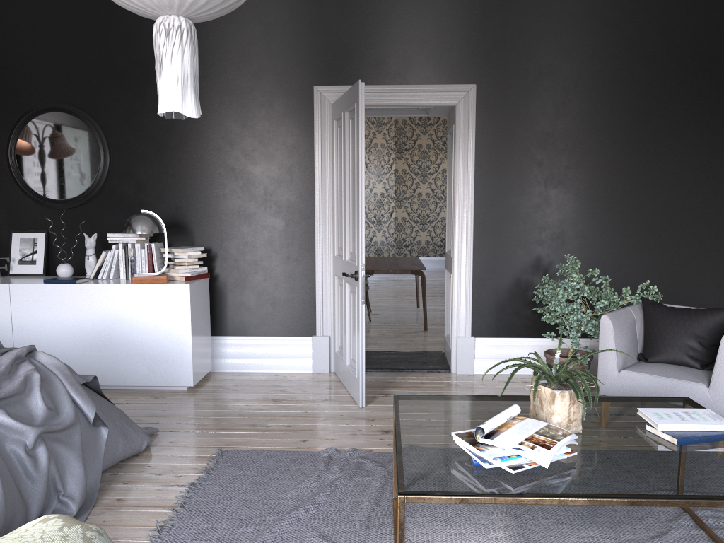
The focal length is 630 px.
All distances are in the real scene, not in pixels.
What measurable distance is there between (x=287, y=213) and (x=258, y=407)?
5.83 ft

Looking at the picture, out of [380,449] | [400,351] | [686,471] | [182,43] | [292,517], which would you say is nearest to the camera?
[686,471]

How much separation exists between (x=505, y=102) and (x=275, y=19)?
6.88 ft

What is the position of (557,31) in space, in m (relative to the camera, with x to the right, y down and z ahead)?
(1.65, -2.13, 5.29)

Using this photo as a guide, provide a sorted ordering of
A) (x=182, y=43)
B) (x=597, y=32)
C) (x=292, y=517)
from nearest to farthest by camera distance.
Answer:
(x=182, y=43)
(x=292, y=517)
(x=597, y=32)

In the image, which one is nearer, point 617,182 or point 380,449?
point 380,449

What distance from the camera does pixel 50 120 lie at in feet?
18.1

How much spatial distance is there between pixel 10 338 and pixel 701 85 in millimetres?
6120

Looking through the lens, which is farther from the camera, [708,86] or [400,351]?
[400,351]

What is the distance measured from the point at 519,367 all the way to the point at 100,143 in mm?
4432

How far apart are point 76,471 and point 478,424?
2.00 meters

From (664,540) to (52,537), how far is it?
2.65 metres

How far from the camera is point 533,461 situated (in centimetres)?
220

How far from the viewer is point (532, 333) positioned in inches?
221

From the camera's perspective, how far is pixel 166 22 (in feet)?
7.95

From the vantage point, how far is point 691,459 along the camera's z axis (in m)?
2.32

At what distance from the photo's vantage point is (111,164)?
5564mm

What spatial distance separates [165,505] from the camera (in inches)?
125

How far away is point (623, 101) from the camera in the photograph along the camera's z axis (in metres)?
5.34

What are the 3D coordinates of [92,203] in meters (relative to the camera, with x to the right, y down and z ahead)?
(-2.41, -0.72, 5.61)

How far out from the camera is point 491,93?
17.6 feet

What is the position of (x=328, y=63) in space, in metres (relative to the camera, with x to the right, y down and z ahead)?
(-0.29, -1.90, 5.39)
